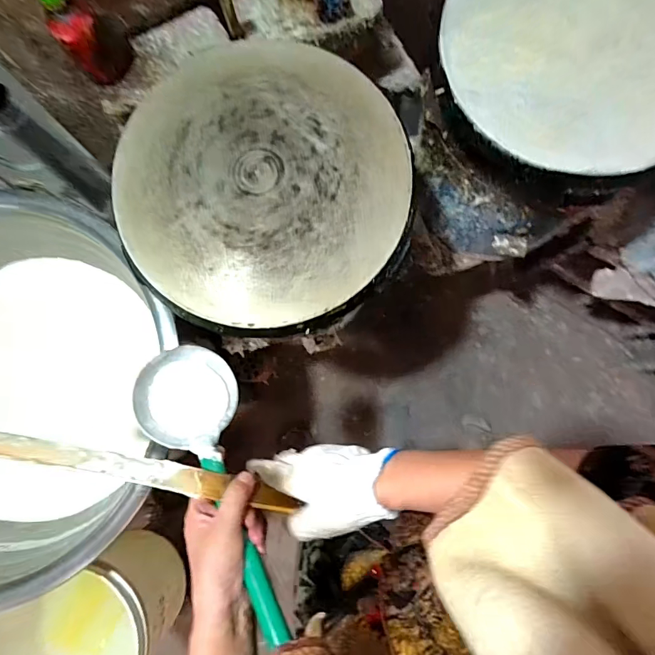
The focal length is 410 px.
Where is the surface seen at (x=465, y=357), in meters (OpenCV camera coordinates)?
(0.451, 0.097, 1.339)

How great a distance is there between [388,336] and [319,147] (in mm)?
856

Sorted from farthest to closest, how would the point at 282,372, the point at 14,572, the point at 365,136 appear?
the point at 282,372, the point at 14,572, the point at 365,136

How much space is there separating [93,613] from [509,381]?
123.3cm

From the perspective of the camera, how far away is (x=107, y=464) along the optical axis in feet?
1.299

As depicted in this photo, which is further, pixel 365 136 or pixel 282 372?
pixel 282 372

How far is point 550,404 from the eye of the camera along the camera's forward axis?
1.387 metres

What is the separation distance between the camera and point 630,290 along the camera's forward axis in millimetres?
918

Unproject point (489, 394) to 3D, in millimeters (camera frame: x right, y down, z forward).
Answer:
(520, 214, 1318)

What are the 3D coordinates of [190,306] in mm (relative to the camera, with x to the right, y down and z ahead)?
(-174, -27, 519)

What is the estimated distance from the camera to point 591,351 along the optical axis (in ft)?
4.409

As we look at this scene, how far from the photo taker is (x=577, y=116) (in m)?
0.517

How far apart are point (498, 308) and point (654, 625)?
1275 millimetres

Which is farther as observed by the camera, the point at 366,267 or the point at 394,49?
the point at 394,49

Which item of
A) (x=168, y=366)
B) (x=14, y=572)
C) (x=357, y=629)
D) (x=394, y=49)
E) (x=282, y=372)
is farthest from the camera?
(x=282, y=372)

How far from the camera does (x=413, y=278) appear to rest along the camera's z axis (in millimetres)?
1306

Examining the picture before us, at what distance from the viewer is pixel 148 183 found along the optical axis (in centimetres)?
51.7

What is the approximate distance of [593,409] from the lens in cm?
134.3

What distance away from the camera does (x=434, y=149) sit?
2.271 feet

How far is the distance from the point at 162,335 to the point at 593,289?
983 millimetres

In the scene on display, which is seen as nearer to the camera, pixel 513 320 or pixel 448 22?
pixel 448 22

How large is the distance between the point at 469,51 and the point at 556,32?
11.1 centimetres

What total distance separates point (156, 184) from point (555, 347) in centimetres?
132.2
